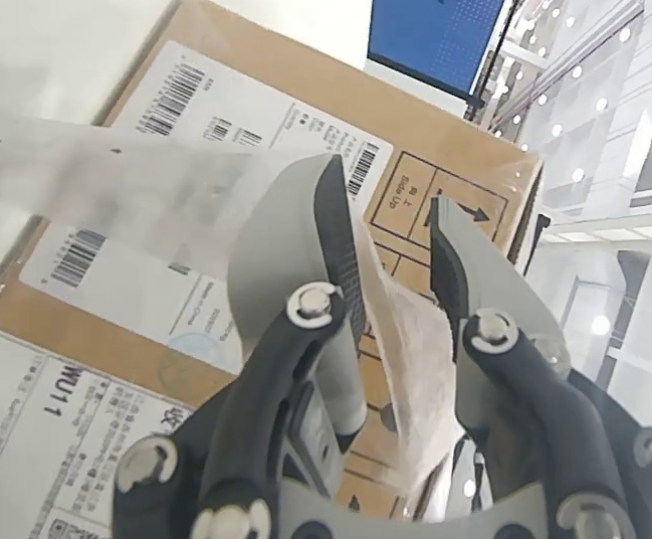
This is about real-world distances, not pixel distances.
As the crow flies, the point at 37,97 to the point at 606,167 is 5.864 metres.
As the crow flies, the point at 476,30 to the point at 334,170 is 3.476 metres.
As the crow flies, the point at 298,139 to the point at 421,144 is 0.048 metres.
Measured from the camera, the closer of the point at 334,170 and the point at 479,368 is the point at 479,368.
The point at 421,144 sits 0.186 metres from the camera.
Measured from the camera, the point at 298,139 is 0.184 metres away.
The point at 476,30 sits 3.030 metres from the camera.
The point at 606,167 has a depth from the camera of 4.916 metres.
